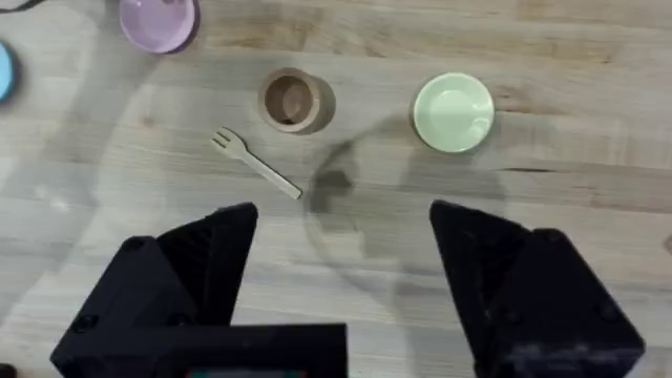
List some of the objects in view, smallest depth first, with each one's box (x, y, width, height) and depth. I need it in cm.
light green bowl: [413, 72, 82, 80], 39.3 cm
brown cup: [258, 67, 77, 67], 39.3 cm
purple plate: [120, 0, 76, 54], 40.0 cm
blue plate: [0, 43, 14, 57], 41.0 cm
beige fork: [211, 127, 90, 73], 41.4 cm

